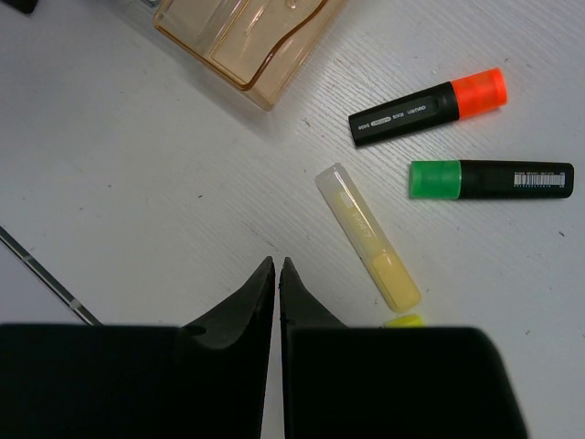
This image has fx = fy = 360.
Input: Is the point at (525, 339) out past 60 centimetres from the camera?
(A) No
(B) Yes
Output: A
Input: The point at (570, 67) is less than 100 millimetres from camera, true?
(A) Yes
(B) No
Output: B
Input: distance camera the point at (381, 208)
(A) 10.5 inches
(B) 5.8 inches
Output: A
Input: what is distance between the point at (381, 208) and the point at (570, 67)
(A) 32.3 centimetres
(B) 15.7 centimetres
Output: B
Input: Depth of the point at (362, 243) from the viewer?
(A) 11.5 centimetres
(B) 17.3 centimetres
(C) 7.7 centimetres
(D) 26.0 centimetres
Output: D
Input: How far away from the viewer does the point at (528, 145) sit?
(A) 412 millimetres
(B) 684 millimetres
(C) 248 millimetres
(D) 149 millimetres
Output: C
